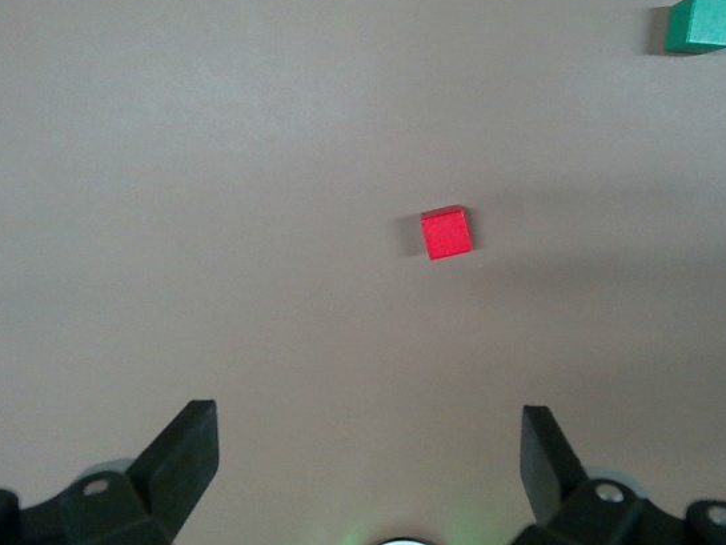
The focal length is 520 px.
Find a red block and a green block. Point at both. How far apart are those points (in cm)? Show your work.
Red block: pixel (444, 225), depth ≈ 58.8 cm
Green block: pixel (701, 21), depth ≈ 54.0 cm
Difference in the image plane ≈ 34.3 cm
Depth difference = 58.8 − 54.0 = 4.8 cm
Distance = √(difference in the image plane² + depth difference²) = √(34.3² + 4.8²) = 34.6 cm
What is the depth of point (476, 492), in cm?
71.1
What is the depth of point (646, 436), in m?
0.69
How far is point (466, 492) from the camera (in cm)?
71.1
